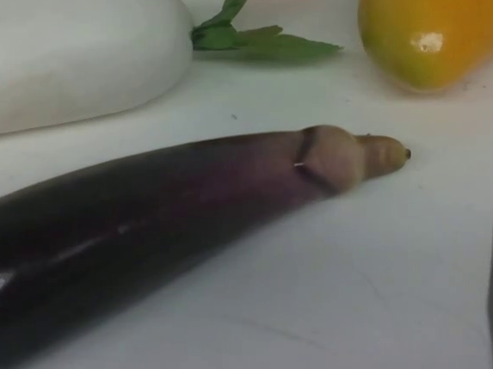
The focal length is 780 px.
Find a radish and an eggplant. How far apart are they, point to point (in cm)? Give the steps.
Radish: at (33, 45), depth ≈ 25.8 cm
Eggplant: at (48, 258), depth ≈ 19.9 cm
Difference across the image ≈ 6.1 cm
Depth difference = 25.8 − 19.9 = 5.9 cm
Straight-line distance = √(difference across the image² + depth difference²) = √(6.1² + 5.9²) = 8.5 cm
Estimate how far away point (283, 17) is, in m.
0.339
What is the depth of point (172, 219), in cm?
21.8
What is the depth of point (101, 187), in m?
0.217
